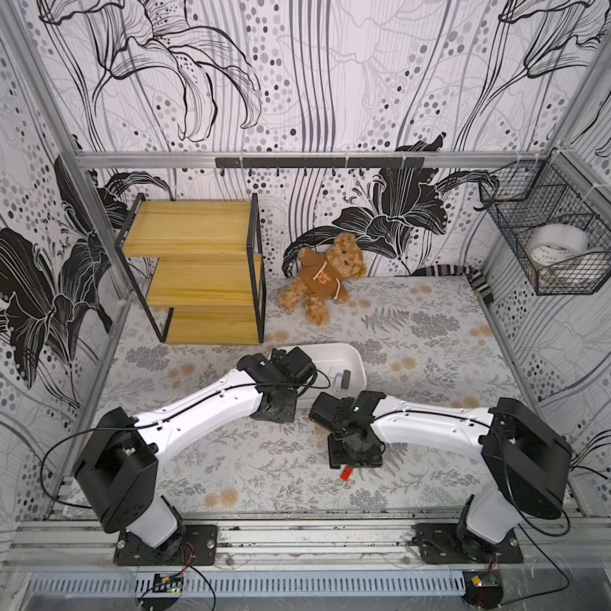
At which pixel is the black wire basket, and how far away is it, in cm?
(548, 211), 91.7 cm
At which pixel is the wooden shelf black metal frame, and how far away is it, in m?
(200, 277), 1.015 m
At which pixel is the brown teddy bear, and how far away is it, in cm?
(323, 275), 112.0 cm
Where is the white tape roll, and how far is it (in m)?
(546, 245), 0.792 m
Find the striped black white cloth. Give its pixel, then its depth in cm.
(477, 278), 123.3 cm
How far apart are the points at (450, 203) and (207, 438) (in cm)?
91.8
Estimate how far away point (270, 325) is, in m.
1.121
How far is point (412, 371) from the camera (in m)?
1.011
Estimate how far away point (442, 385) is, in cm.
98.8
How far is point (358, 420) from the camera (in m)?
0.611
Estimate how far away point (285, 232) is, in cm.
114.1
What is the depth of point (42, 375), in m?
0.851
